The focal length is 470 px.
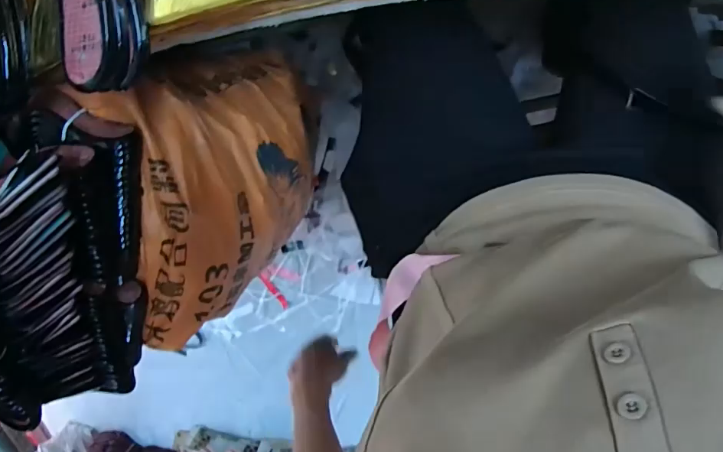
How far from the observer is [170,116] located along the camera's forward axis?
0.527 metres

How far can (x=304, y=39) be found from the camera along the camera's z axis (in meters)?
0.984

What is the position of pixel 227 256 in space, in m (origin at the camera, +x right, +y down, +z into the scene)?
(-0.183, 0.042, 0.619)

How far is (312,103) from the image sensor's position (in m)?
1.022

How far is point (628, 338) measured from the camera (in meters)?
0.170

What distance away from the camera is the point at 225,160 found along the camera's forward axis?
59.7 centimetres

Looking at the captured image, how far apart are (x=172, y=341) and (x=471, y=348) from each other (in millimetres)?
548

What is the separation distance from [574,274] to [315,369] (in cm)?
39.7

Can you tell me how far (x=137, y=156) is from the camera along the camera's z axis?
0.490m

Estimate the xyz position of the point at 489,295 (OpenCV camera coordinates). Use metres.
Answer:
(0.071, 0.040, 0.259)

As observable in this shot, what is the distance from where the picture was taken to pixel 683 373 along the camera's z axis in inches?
5.69

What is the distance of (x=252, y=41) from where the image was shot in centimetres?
100.9

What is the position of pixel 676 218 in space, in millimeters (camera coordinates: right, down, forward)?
(234, -3, 297)

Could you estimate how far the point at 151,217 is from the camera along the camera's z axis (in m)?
0.535
